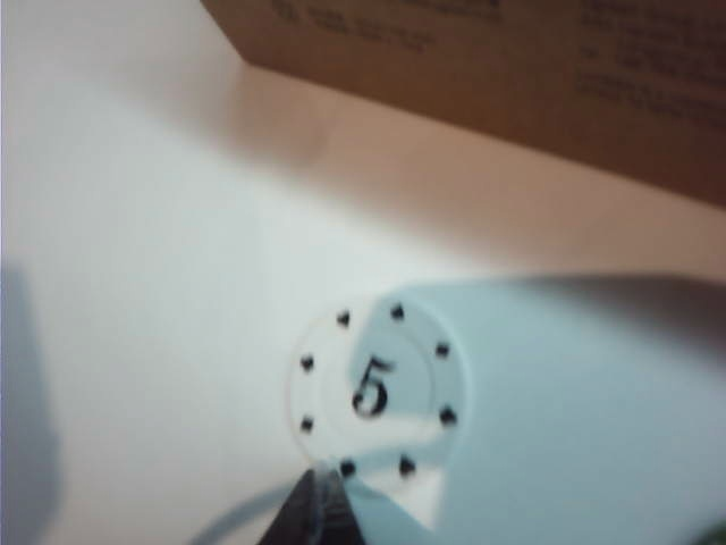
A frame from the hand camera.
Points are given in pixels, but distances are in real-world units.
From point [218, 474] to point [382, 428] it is 0.039 m.
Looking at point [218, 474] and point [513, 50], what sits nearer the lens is point [513, 50].
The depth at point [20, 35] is 0.185 m.
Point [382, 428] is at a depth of 0.106 m.
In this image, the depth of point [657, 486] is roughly 0.089 m.
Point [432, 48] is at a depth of 0.098 m.
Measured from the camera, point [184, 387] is 0.123 m away.
